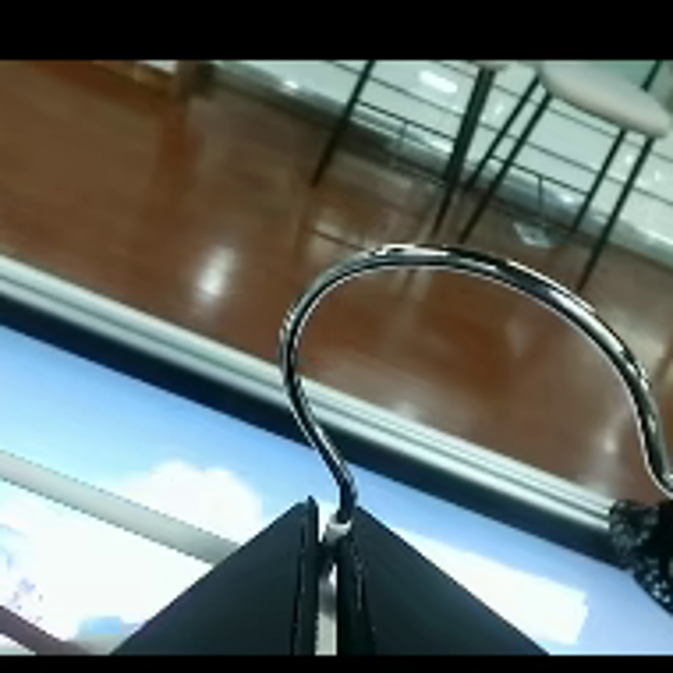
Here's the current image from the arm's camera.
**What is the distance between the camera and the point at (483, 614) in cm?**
Somewhere near 11.7 centimetres.

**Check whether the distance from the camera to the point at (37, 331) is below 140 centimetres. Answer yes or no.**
yes

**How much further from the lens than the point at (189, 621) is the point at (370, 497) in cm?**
It's 79.6 centimetres farther away.

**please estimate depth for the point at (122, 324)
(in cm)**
Its depth is about 93.8 centimetres.

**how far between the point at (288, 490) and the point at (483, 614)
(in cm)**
76.7 centimetres or so.

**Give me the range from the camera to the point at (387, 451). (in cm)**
95.3 centimetres from the camera.

